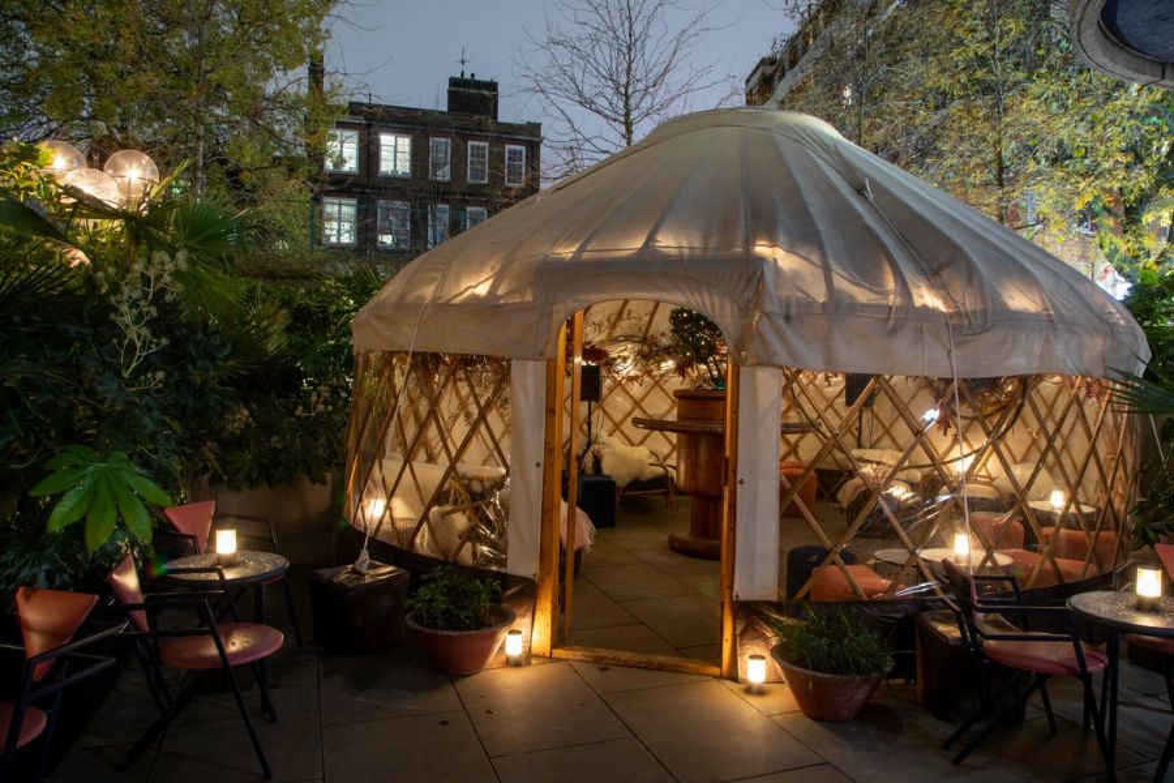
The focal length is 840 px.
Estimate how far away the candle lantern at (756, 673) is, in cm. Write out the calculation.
Endpoints: (757, 654), (755, 692)
Real span ≈ 14.8 cm
Apparent span = √((757 - 755)² + (692 - 654)²) = 38 px
Distance from the camera = focal length × real span / apparent span = 840 × 14.8 / 38 = 327.2 cm
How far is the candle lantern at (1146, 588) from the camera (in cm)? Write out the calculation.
Endpoints: (1148, 566), (1148, 611)
Real span ≈ 14.4 cm
Apparent span = 611 - 566 = 45 px
Distance from the camera = focal length × real span / apparent span = 840 × 14.4 / 45 = 268.8 cm
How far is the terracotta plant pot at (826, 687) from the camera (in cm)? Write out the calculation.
Endpoints: (771, 655), (878, 686)
Real span ≈ 39.7 cm
Apparent span = √((878 - 771)² + (686 - 655)²) = 111 px
Distance from the camera = focal length × real span / apparent span = 840 × 39.7 / 111 = 300.4 cm
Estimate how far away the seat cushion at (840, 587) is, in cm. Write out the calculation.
Endpoints: (807, 585), (891, 582)
Real span ≈ 36.0 cm
Apparent span = √((891 - 807)² + (585 - 582)²) = 84 px
Distance from the camera = focal length × real span / apparent span = 840 × 36.0 / 84 = 360.0 cm
